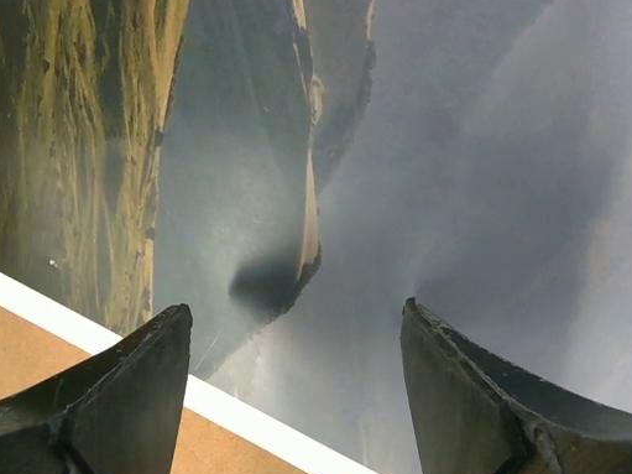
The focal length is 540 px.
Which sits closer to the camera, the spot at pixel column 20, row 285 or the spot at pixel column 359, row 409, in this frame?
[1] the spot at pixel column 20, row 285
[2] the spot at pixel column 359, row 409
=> 2
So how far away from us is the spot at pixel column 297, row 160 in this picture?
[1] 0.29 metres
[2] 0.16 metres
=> 2
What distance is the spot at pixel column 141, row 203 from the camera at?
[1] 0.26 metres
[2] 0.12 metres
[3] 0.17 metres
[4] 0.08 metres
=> 3
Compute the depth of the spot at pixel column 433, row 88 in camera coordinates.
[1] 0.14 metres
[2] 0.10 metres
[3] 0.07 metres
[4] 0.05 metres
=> 1
